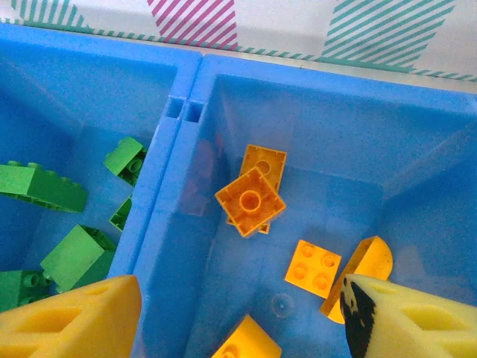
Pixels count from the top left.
[request] If this photo were turned upside down, would the yellow lego at (314,266) show up to the left or right of the green lego at (80,260)?
1. right
2. left
[reply] 2. left
[request] If the image is turned a quarter turn counterclockwise, does the yellow lego at (314,266) end up lower or higher than the green lego at (80,260)?
1. lower
2. higher
[reply] 2. higher
[request] When a scanner sweeps this picture from top to bottom, does it reach the green lego at (80,260) earlier than the orange lego at (249,199)?
1. yes
2. no
[reply] 2. no
